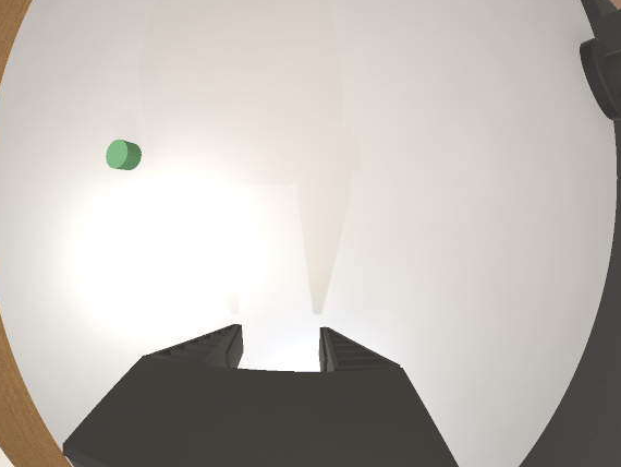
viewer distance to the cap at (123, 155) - 11.5 centimetres
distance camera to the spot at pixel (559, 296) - 15.6 centimetres
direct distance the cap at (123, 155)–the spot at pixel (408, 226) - 15.7 centimetres
